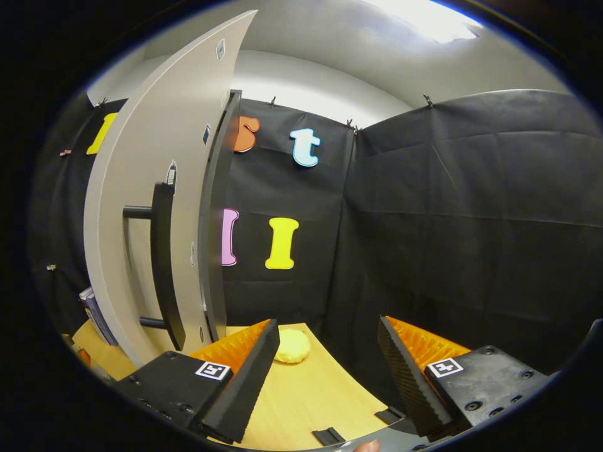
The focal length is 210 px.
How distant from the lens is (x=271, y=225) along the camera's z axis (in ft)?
3.035

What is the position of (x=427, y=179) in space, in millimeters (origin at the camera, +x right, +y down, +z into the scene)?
(443, -195, 601)

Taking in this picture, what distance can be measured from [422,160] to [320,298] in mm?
924

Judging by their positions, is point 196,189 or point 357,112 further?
point 357,112

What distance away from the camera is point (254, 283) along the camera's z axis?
909 mm

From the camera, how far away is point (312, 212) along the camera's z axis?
1.000m

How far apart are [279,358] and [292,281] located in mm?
516

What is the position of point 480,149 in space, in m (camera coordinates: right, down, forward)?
(0.545, -0.283, 0.401)

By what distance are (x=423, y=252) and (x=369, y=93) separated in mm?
1513

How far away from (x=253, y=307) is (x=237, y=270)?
0.761 ft

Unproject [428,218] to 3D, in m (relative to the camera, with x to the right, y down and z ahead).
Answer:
(0.430, -0.031, 0.588)

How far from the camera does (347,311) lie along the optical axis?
917 mm

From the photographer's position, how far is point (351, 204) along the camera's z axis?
0.990 meters

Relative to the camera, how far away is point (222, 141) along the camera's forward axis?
0.357 metres

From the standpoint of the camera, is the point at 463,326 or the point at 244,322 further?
the point at 244,322

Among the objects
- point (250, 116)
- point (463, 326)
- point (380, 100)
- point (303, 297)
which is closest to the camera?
point (463, 326)

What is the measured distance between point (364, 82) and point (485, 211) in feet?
5.247

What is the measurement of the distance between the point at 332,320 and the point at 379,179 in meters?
0.877

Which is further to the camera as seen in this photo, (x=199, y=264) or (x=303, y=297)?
(x=303, y=297)

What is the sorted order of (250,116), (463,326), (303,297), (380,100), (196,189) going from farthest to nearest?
(380,100) > (303,297) > (250,116) > (463,326) > (196,189)

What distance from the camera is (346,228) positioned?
1.005m

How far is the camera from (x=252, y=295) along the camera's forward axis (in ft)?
2.980

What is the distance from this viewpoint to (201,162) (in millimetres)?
308
